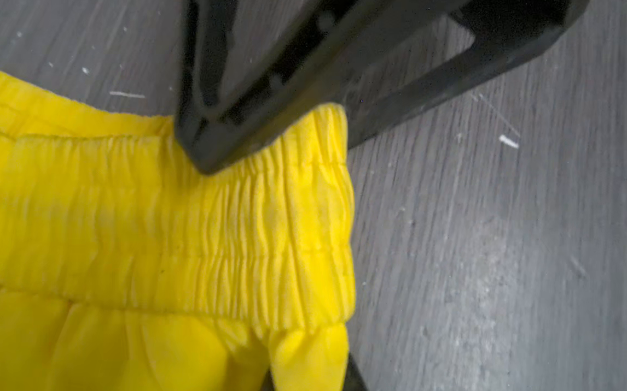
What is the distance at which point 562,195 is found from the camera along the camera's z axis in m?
0.154

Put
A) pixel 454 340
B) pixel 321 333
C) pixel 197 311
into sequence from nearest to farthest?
pixel 321 333 < pixel 197 311 < pixel 454 340

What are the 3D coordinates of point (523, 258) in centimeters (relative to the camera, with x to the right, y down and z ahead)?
(8.3, 2.3, 14.9)

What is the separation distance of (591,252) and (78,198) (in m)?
0.195

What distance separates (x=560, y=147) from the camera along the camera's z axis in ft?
0.519

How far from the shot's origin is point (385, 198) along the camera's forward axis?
154 millimetres

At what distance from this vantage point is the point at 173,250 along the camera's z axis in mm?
120

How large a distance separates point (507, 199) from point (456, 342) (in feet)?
0.188

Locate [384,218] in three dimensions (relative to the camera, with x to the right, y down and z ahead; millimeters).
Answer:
(29, 8, 152)

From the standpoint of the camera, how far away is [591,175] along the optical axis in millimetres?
156

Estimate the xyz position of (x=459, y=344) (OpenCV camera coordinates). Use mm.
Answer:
(54, 51, 142)

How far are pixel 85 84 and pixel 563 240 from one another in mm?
216

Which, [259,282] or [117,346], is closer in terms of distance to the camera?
[259,282]

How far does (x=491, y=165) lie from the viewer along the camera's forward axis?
15.7cm

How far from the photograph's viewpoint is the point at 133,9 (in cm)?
17.4

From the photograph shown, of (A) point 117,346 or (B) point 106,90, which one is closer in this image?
(A) point 117,346

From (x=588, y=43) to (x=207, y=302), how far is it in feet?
0.640

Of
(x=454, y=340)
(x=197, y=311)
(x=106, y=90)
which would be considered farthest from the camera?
(x=106, y=90)

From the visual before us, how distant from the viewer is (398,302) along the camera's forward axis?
0.145m

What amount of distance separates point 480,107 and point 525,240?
0.055m

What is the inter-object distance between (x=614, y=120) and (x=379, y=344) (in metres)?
0.135

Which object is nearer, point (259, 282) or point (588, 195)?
point (259, 282)

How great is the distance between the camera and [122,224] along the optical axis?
125 millimetres
